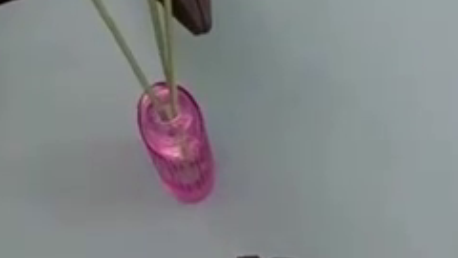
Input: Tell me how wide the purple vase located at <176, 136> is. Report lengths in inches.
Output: 1.5 inches
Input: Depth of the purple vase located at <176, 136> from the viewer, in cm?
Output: 41.8 centimetres
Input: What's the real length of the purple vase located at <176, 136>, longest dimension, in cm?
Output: 9.1 centimetres
